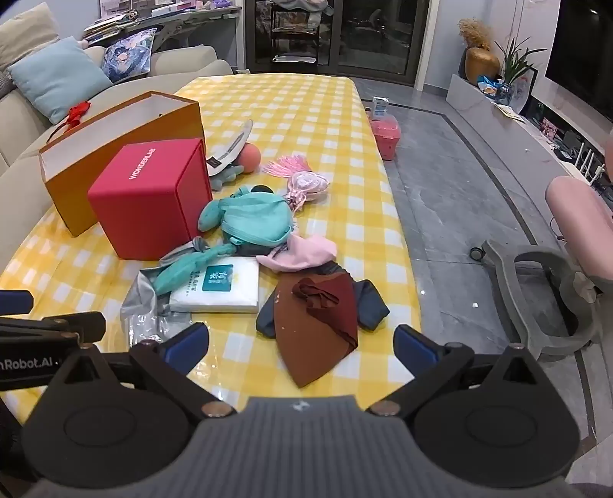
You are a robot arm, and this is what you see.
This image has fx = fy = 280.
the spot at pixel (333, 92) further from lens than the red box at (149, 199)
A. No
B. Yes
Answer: B
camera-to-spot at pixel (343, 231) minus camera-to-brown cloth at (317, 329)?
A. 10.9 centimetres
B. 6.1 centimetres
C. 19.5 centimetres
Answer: A
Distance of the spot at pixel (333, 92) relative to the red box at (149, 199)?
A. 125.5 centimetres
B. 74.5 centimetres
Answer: B
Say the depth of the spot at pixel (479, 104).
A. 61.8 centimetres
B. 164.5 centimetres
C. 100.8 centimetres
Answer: B
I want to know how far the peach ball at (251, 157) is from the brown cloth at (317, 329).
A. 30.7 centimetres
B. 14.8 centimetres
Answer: A
